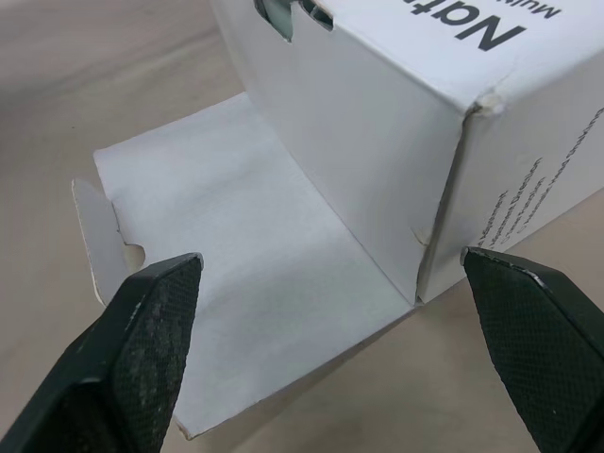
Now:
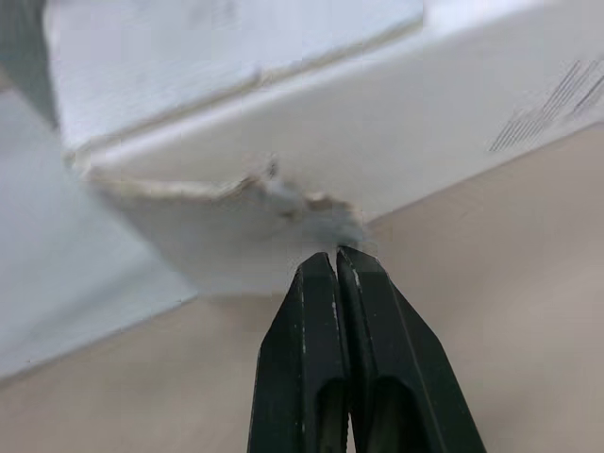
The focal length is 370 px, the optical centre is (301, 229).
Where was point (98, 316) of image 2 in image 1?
hidden
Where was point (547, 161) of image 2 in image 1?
out of view
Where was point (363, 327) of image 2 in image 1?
on the gripper
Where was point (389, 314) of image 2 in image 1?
on the gripper
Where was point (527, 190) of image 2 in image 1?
out of view
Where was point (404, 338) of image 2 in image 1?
on the gripper
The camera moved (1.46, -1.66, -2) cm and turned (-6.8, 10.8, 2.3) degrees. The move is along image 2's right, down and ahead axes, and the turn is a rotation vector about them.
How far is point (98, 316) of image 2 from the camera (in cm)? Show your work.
Match in image 1: hidden, so can't triangulate
Estimated depth: about 14.8 cm
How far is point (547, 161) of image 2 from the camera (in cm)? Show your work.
Match in image 1: out of view, so can't triangulate
Estimated depth: about 17.2 cm
